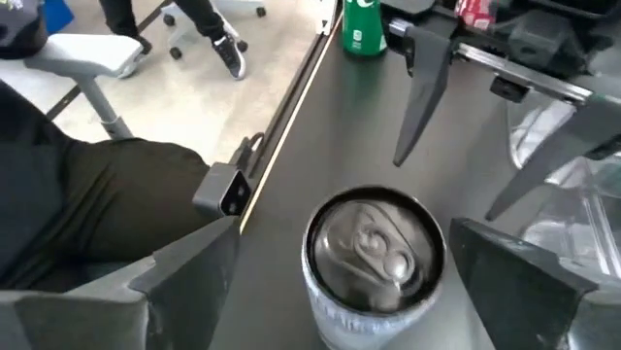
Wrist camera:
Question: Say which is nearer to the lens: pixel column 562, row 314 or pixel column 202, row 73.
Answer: Pixel column 562, row 314.

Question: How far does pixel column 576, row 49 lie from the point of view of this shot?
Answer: 15.6 centimeters.

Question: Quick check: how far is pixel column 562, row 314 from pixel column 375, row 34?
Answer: 42.9 centimeters.

